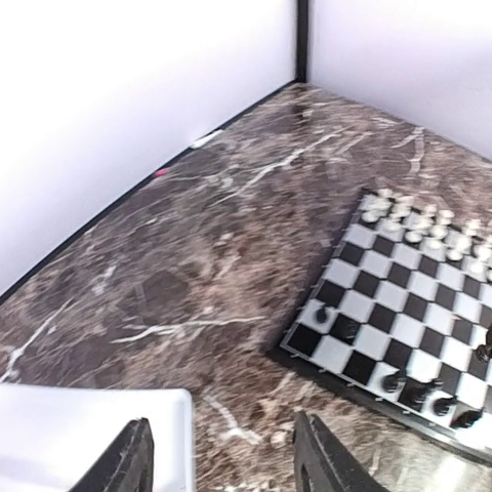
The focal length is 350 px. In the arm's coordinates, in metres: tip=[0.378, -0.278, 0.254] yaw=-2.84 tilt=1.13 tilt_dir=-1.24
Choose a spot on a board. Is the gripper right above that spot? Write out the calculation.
Board: pixel (410, 308)
Where the gripper would land: (245, 477)
Offset right in the picture ≈ 0.191 m
Offset up in the picture ≈ 0.151 m
Picture right, in the arm's axes = (cos(yaw), sin(yaw)) = (cos(-2.84), sin(-2.84)) = (-0.955, -0.297)
Picture up, in the arm's axes = (-sin(yaw), cos(yaw)) = (0.297, -0.955)
Move = offset right · picture right + offset up · picture up = 0.191 · (-0.955, -0.297) + 0.151 · (0.297, -0.955) = (-0.138, -0.201) m
Goal = tip + move = (0.378, -0.278) + (-0.138, -0.201) = (0.240, -0.479) m
Length of the move = √((-0.138)² + (-0.201)²) = 0.244 m
Lined up (within 0.02 m)? 0.244 ≥ 0.02, so no
